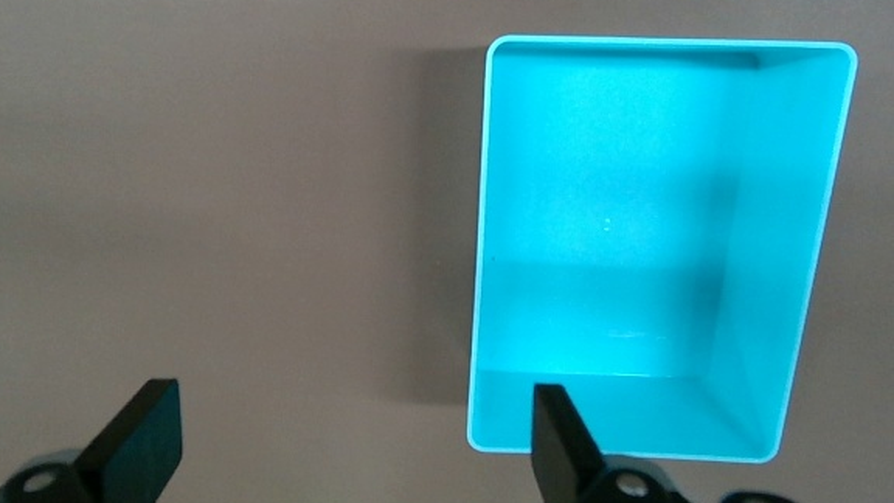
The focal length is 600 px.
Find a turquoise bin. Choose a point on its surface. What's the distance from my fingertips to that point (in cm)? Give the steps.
Where the fingertips would meet: at (361, 396), depth ≈ 16.4 cm
Turquoise bin: at (657, 171), depth ≈ 50.7 cm
Ahead = object depth - fingertip depth = 50.7 - 16.4 = 34.3 cm
Right of the fingertips ≈ 22.8 cm
Down from the fingertips ≈ -6.5 cm
Total distance = sqrt(ahead^2 + right^2 + down^2) = sqrt(34.3^2 + 22.8^2 + (-6.5)^2) = 41.7 cm
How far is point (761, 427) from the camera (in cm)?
44.2
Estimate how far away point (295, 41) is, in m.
0.505
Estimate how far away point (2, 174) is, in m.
0.546
